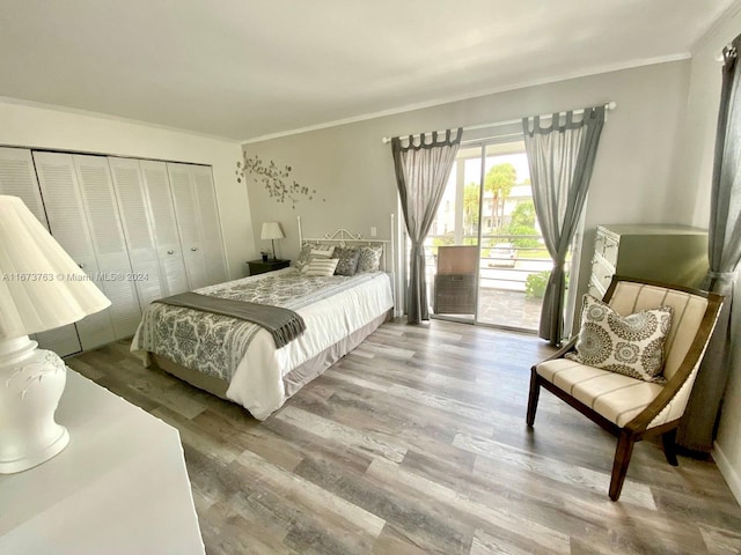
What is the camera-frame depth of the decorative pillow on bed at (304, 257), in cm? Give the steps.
Edge pixels: (310, 244), (298, 270)
True span across the line of sight ~ 36.9 cm
Span in pixels = sqrt((310 - 298)**2 + (270 - 244)**2) = 29 px
Focal length ~ 300 px
Distance from the camera = focal length * true span / span in pixels = 300 * 36.9 / 29 = 381.7 cm
